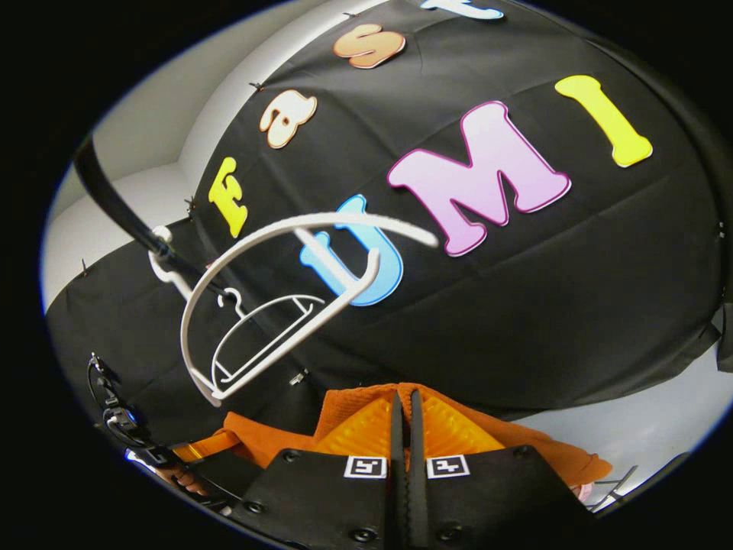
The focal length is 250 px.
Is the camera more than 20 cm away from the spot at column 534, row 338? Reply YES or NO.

YES

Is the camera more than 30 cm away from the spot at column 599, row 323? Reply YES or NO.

YES

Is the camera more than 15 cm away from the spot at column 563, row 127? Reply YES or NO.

YES

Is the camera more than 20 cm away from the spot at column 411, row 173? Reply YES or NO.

YES

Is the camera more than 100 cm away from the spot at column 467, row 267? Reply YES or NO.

NO

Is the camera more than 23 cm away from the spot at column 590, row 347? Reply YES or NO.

YES

